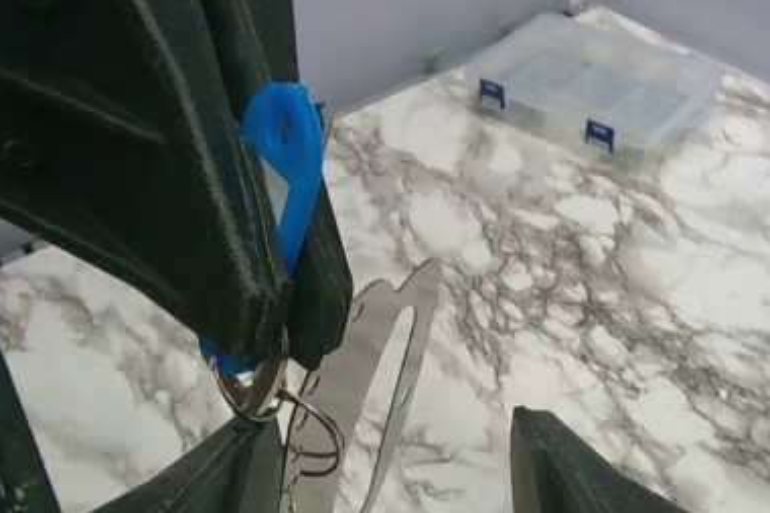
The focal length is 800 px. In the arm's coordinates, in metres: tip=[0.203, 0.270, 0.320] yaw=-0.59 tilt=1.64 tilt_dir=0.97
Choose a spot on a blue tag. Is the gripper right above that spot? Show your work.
Blue tag: at (280, 120)
Where the gripper would land: (392, 432)
Error right in the image ≈ -0.009 m
Error up in the image ≈ 0.014 m
Image right, in the arm's axes = (cos(yaw), sin(yaw)) = (cos(-0.59), sin(-0.59)) = (0.831, -0.556)
Image up, in the arm's axes = (-sin(yaw), cos(yaw)) = (0.556, 0.831)
Move = error right · image right + error up · image up = -0.009 · (0.831, -0.556) + 0.014 · (0.556, 0.831) = (0.000, 0.017) m
Target = tip + move = (0.203, 0.270) + (0.000, 0.017) = (0.203, 0.287) m
Length of the move = √(0.000² + 0.017²) = 0.017 m
Lined up (within 0.02 m)? 0.017 < 0.02, so yes
